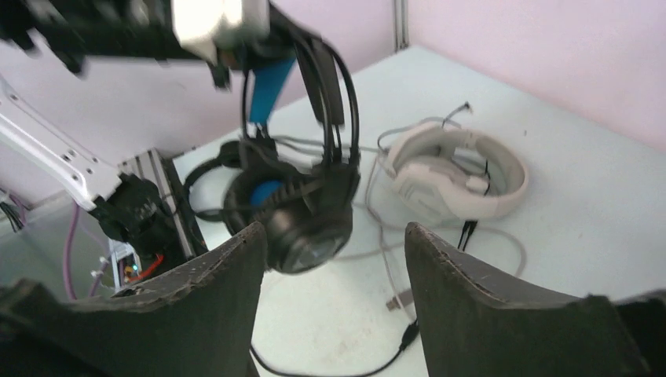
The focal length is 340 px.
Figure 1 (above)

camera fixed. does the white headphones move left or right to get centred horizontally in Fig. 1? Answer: Left
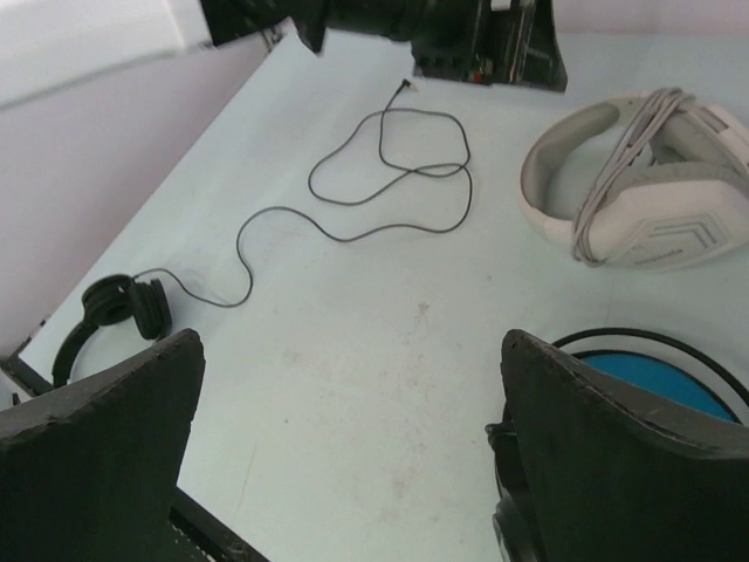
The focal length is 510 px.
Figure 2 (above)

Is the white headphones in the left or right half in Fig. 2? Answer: Right
